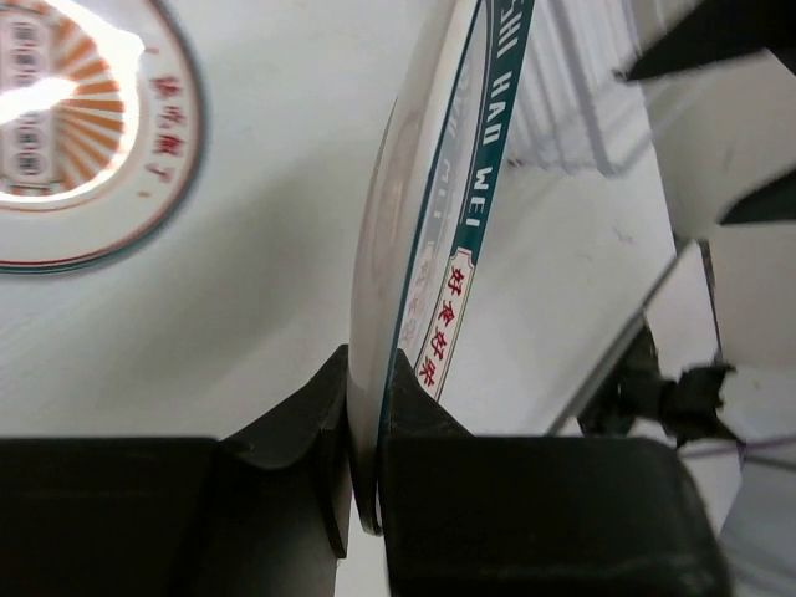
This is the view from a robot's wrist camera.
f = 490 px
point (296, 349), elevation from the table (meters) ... 0.00
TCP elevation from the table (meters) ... 0.20
